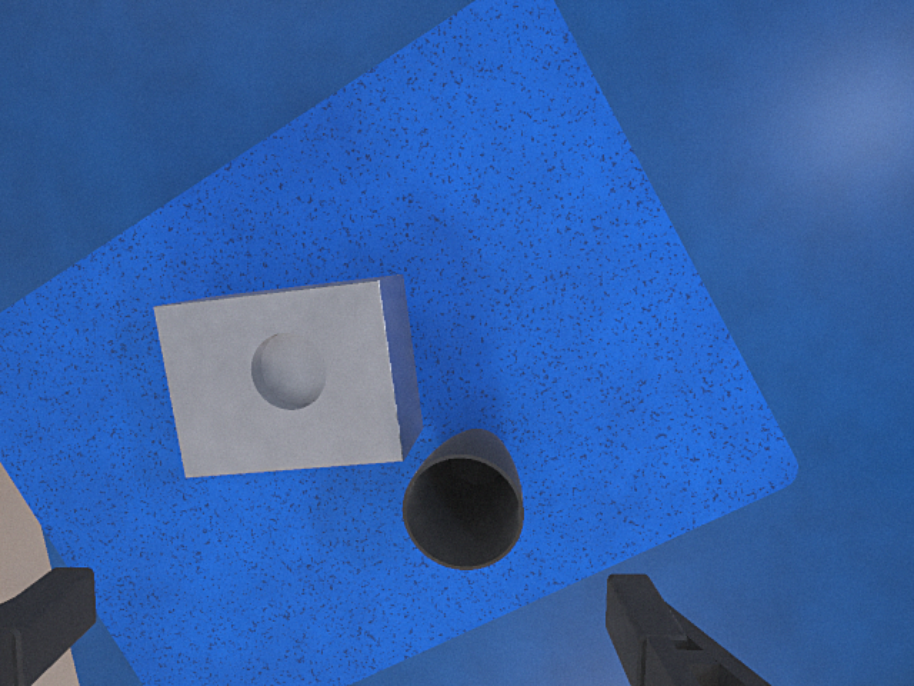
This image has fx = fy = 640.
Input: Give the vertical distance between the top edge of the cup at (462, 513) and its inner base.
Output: 8.5 cm
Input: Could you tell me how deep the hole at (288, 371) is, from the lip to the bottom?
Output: 1.3 cm
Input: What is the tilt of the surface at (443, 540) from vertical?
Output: 5°
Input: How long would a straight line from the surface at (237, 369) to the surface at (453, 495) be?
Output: 15.1 cm
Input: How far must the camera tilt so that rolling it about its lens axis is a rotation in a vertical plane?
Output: 79°
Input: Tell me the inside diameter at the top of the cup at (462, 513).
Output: 5.9 cm
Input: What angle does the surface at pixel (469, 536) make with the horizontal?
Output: 84°
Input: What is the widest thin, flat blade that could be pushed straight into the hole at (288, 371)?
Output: 4.4 cm
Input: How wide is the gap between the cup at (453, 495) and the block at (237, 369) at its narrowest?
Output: 1.0 cm
